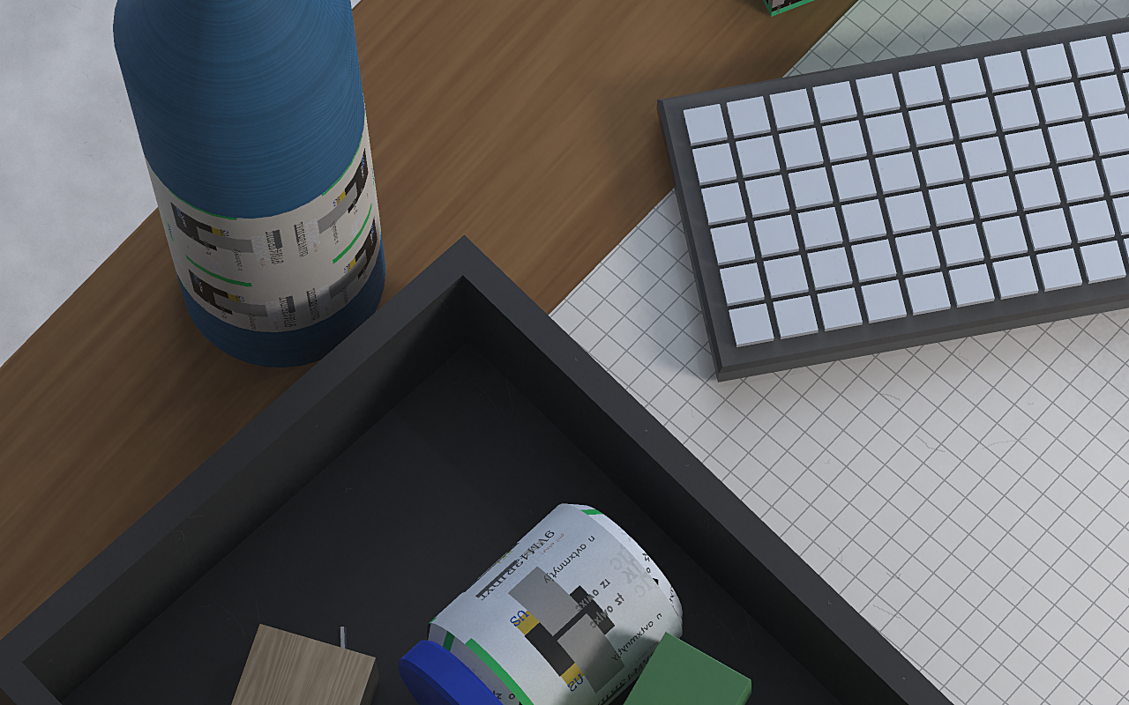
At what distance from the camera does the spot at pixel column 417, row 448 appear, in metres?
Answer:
1.46 m
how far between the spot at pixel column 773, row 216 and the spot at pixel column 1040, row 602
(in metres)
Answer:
0.20 m
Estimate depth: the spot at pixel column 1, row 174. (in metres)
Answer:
2.46 m
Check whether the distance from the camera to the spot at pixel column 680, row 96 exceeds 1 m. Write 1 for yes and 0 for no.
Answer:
1
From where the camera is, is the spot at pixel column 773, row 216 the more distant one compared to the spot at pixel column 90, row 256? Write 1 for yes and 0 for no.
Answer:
0
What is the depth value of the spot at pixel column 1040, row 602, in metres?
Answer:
1.44 m
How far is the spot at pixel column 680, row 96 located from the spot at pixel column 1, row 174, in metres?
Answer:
1.04 m
